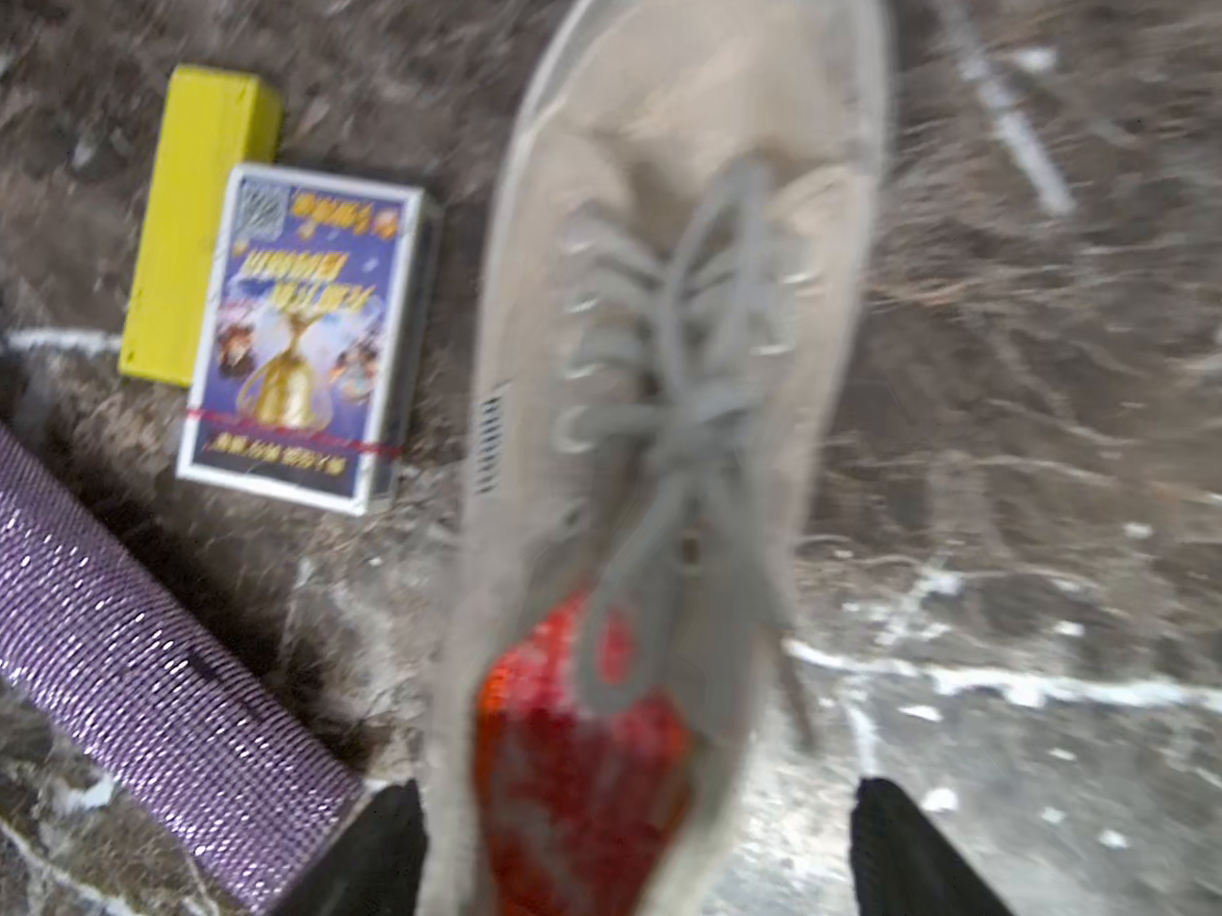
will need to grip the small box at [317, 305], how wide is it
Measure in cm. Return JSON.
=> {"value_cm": 6.2}
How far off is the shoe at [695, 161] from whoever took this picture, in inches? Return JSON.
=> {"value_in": 5.6}
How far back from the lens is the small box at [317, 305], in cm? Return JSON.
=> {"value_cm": 18.5}
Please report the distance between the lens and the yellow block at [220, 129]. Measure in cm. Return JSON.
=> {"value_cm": 19.6}
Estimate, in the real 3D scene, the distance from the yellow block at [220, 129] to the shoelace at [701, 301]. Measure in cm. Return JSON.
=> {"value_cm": 16.3}
